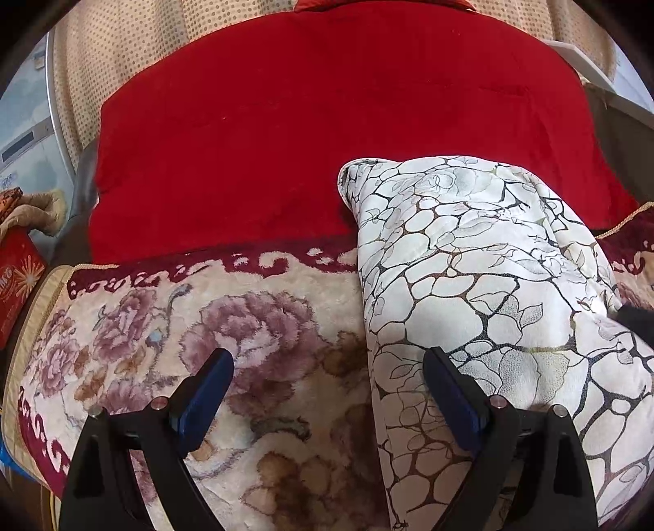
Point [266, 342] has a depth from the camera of 21.4 centimeters.
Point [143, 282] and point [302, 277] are 26.9 centimeters apart.
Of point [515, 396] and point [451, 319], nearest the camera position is point [515, 396].
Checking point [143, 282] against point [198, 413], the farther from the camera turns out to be point [143, 282].
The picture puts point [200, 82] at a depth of 34.0 centimeters.
